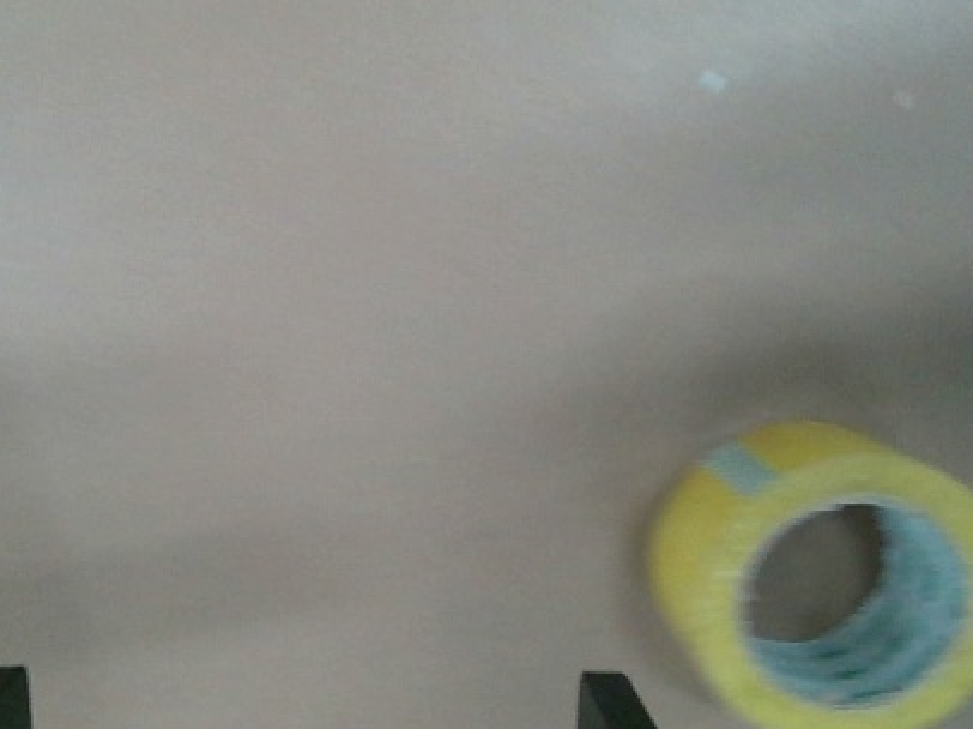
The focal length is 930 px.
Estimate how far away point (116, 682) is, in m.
0.38
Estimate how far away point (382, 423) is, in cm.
35.6
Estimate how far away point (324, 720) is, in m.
0.38
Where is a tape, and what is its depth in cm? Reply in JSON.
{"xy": [863, 687], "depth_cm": 32.8}
